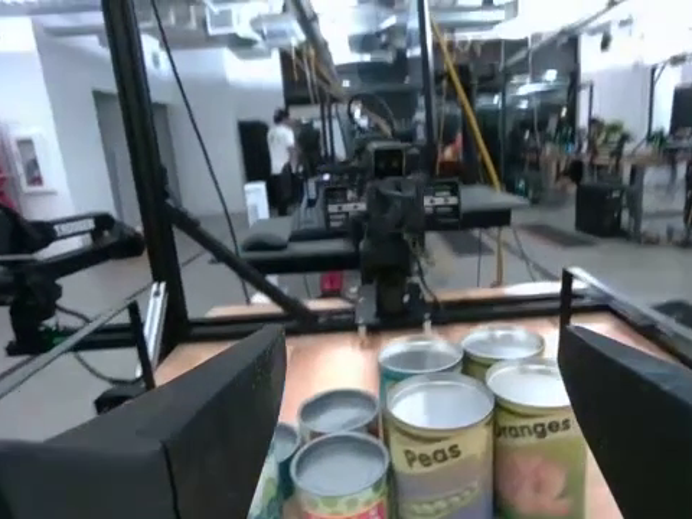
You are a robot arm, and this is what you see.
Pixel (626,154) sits 4.41 m from the camera.
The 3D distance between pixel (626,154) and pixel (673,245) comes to 1.01 m.
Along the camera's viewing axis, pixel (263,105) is 4.77 m out.
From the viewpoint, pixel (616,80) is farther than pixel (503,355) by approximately 4.08 m.
